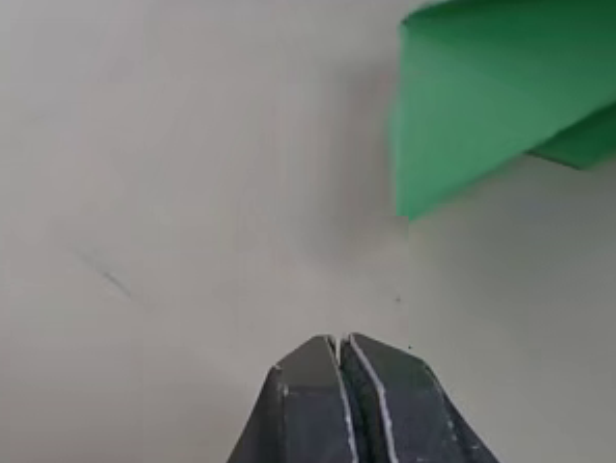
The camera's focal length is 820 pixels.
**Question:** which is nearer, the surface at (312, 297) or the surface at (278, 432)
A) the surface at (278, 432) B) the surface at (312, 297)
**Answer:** A) the surface at (278, 432)

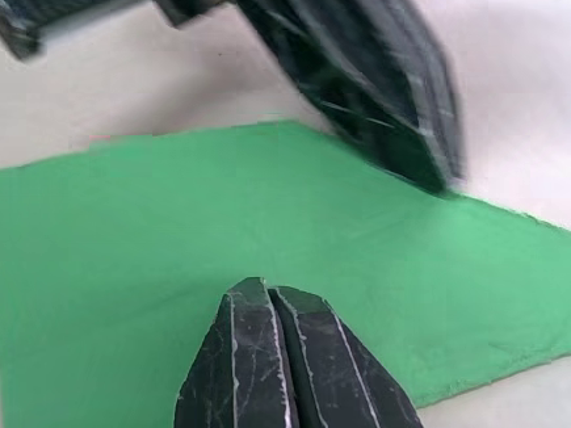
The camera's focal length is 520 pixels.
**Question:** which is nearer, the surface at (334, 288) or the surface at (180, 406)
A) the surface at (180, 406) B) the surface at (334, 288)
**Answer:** A) the surface at (180, 406)

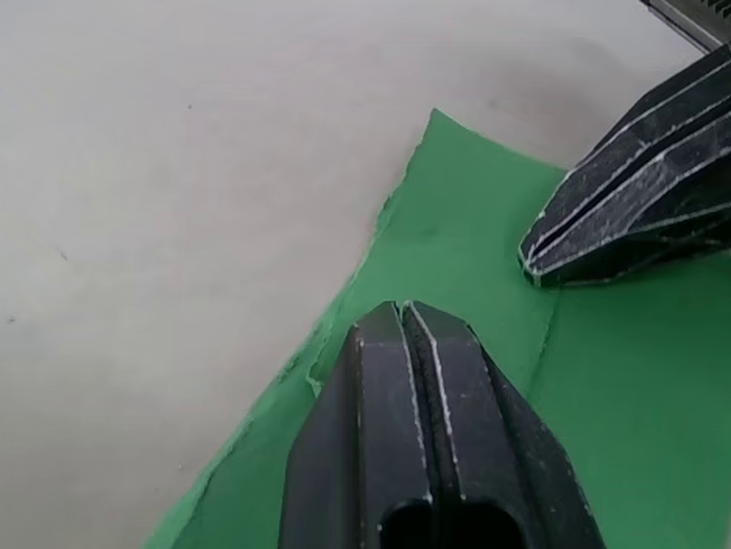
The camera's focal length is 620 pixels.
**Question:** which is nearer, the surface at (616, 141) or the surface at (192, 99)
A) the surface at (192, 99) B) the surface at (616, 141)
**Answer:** B) the surface at (616, 141)

